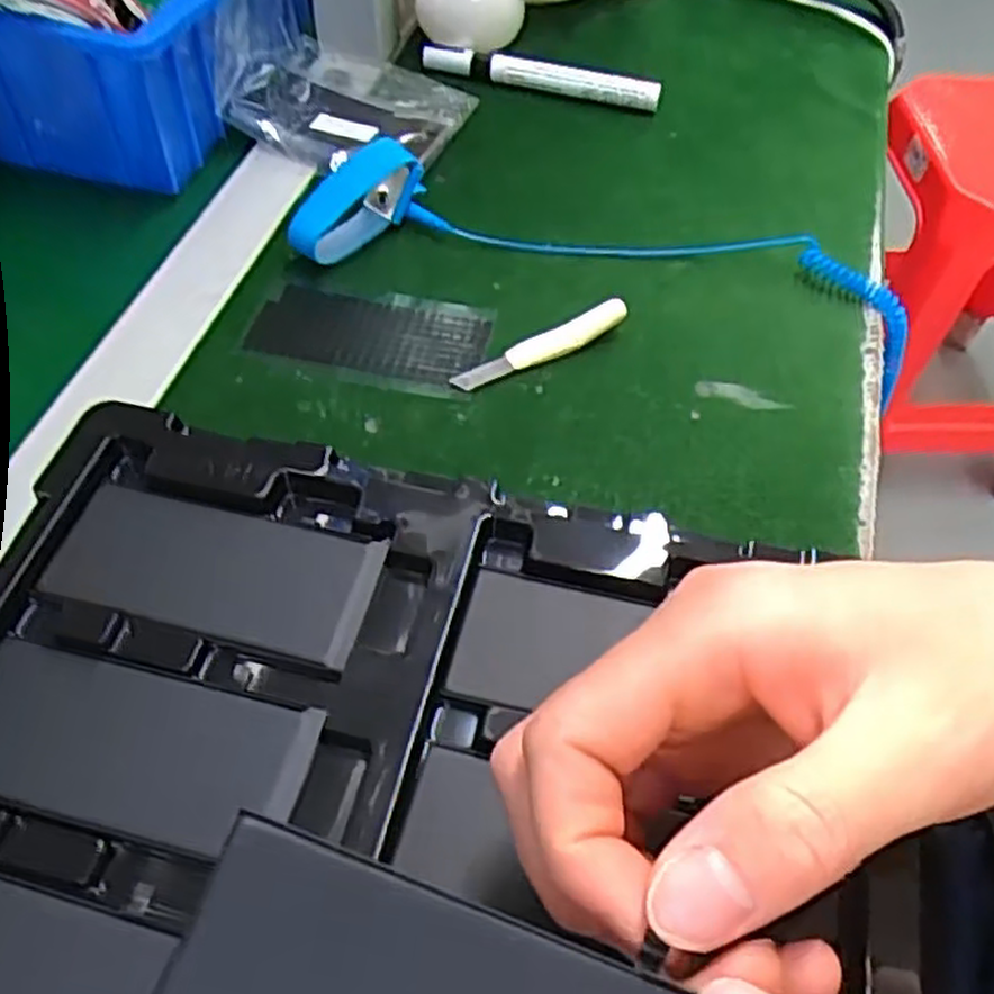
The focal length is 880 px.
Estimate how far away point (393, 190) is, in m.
0.402
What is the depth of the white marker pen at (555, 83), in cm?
51.8
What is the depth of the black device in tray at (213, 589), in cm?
27.4
